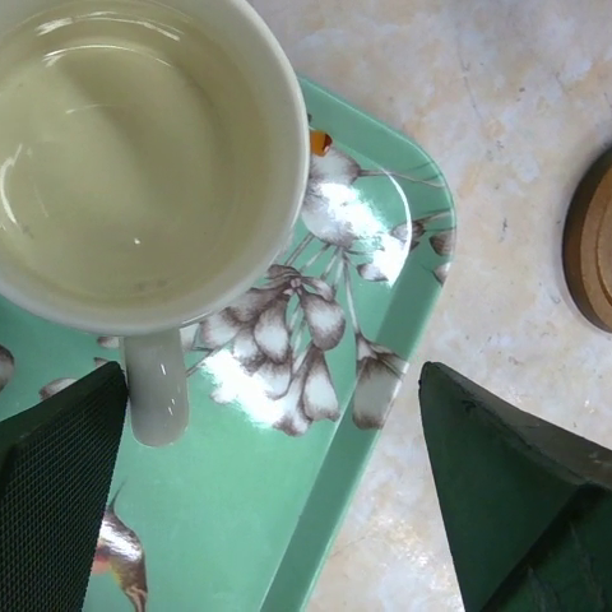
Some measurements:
- Lateral offset direction of the green floral tray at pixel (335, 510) relative to the TCP: left or right?
- right
- Is the cream-white cup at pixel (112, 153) positioned to the left or right of the gripper in this frame?
- left
- How far from the camera would you say the green floral tray is? Report lengths in cm.
- approx. 24.8 centimetres
